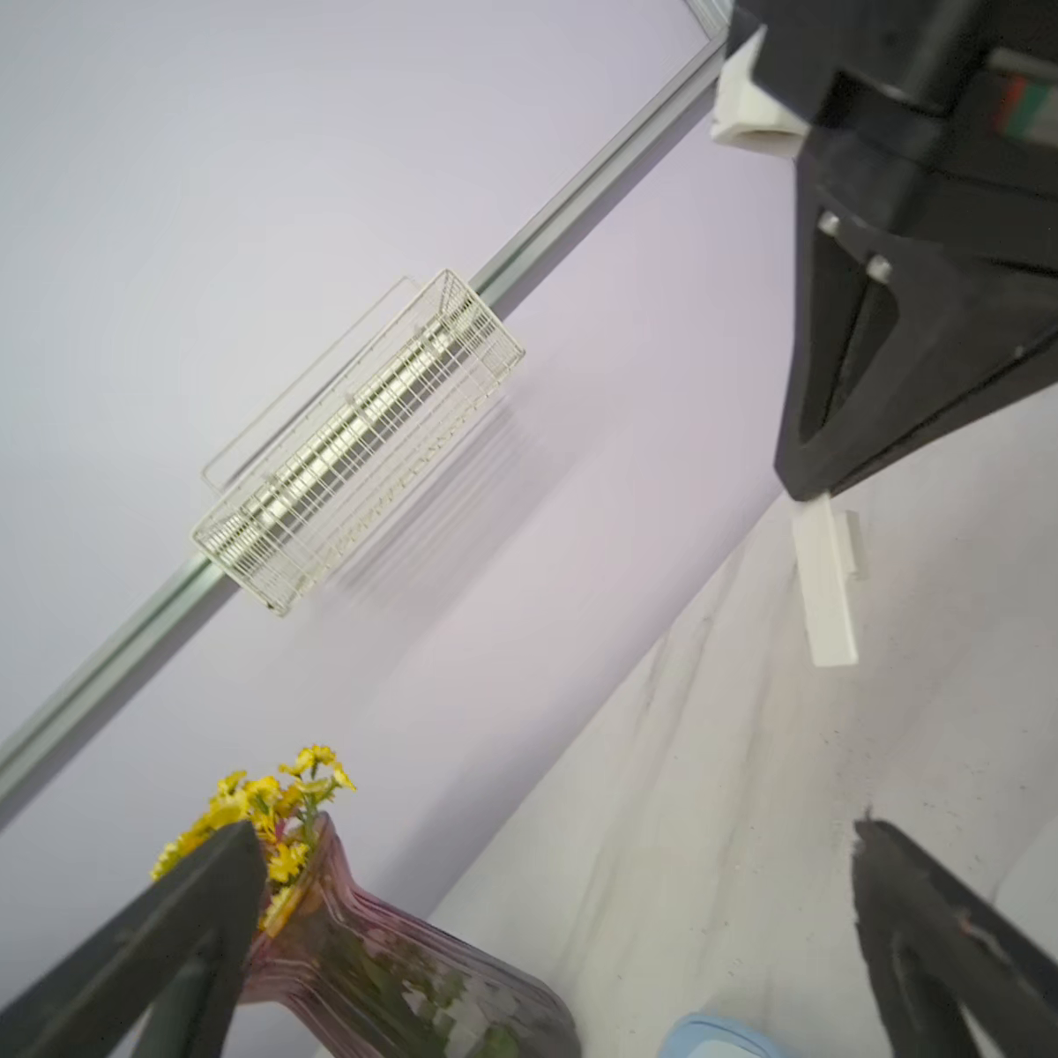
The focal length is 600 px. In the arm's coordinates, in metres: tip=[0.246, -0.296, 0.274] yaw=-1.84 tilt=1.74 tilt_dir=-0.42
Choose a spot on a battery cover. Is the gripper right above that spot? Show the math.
Battery cover: at (824, 586)
Spot straight below the gripper: below the picture
Error right in the picture: about 0.065 m
Error up in the picture: about 0.069 m
Picture right, in the arm's axes = (cos(yaw), sin(yaw)) = (cos(-1.84), sin(-1.84)) = (-0.266, -0.964)
Picture up, in the arm's axes = (-sin(yaw), cos(yaw)) = (0.964, -0.266)
Move = error right * picture right + error up * picture up = 0.065 * (-0.266, -0.964) + 0.069 * (0.964, -0.266) = (0.049, -0.081) m
Goal = tip + move = (0.246, -0.296) + (0.049, -0.081) = (0.295, -0.377) m
Distance to move = sqrt(0.049^2 + (-0.081)^2) = 0.095 m
Lined up (within 0.02 m)? 0.095 >= 0.02, so no
